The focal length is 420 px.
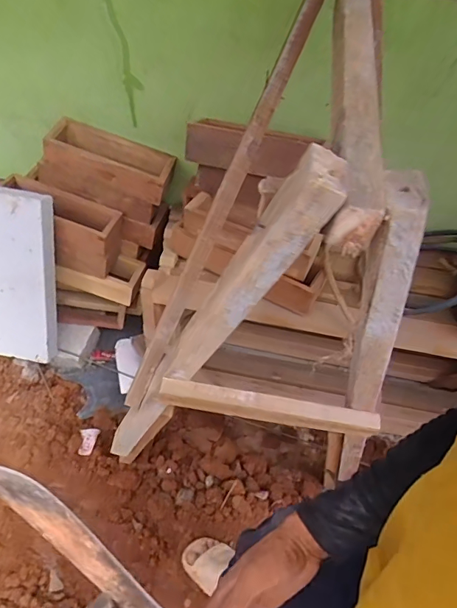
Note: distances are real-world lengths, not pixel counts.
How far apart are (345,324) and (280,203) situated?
921 mm

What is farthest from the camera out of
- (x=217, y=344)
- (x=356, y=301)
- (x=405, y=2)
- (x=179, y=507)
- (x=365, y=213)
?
(x=356, y=301)

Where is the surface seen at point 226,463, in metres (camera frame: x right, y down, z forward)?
(-0.007, 0.574, 1.528)

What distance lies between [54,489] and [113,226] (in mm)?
892

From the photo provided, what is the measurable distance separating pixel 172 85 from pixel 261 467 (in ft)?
4.29

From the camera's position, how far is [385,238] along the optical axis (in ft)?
1.65

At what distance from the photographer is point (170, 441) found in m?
1.53

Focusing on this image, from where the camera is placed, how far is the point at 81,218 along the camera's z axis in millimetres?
1508

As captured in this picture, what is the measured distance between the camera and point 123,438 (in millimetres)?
1142

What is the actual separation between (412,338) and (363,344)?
78.4 centimetres

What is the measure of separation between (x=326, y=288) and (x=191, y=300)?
455mm

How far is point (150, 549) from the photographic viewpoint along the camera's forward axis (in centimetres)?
121.8

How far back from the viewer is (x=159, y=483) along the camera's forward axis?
1.39 m

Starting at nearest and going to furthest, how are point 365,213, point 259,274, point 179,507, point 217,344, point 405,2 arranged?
1. point 365,213
2. point 259,274
3. point 217,344
4. point 405,2
5. point 179,507

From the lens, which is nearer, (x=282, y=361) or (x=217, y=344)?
(x=217, y=344)

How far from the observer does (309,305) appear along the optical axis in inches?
51.70

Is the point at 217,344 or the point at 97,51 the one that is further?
the point at 97,51

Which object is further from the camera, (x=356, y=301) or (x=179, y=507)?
(x=356, y=301)

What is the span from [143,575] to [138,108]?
4.589 feet

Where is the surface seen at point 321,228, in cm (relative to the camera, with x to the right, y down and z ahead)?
(10.9, -8.9, 49.8)

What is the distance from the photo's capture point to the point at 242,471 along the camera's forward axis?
4.881ft

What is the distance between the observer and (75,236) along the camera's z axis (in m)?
1.43

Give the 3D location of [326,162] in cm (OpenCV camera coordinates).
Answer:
(10.9, -15.7, 47.1)
